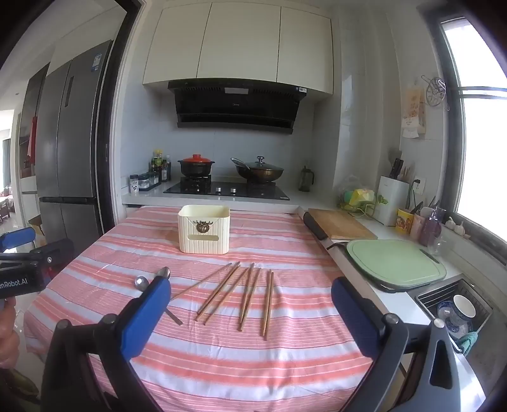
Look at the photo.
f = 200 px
Looking at the cream utensil holder at (203, 226), how wide is it, in centimeters?
15.9 cm
How far does the wooden board at (338, 225) sit from the cream utensil holder at (203, 226), in centimeters?
52.5 cm
